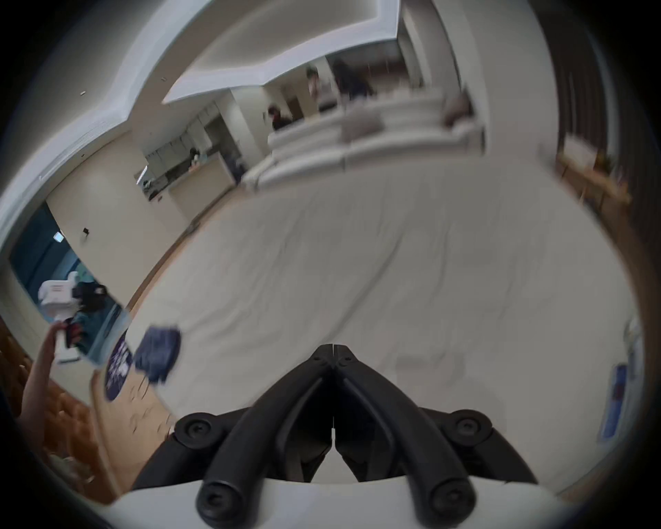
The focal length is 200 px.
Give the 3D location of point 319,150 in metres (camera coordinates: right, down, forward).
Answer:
(-0.134, -1.425, 2.180)

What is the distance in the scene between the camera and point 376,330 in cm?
34.2

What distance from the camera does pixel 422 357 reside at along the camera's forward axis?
281 millimetres

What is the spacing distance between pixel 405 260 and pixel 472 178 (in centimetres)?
62.3

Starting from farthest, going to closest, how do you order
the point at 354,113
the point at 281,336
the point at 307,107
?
the point at 307,107
the point at 354,113
the point at 281,336

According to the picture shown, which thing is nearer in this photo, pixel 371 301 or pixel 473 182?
pixel 371 301

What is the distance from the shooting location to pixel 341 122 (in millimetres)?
1876

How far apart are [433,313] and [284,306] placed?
322 millimetres

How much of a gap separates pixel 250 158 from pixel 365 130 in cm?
386.9

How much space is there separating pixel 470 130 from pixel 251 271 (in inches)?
81.13

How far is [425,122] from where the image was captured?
161.3 cm

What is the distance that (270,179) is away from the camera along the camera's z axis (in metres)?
2.11

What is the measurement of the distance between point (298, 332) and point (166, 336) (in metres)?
0.47

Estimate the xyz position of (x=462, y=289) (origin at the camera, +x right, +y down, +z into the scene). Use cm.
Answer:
(26.9, 4.9, 33.9)

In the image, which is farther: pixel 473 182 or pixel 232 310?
pixel 473 182

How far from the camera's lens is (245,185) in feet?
7.26

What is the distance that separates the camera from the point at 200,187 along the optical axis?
3.41m

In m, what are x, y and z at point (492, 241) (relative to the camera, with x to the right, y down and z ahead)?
(0.418, -0.060, 0.392)

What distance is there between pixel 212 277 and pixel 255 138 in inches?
197.46

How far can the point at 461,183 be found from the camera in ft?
2.13

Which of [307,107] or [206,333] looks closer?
[206,333]

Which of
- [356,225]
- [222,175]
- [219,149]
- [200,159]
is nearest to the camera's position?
[356,225]

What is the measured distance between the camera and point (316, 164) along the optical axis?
1896 mm
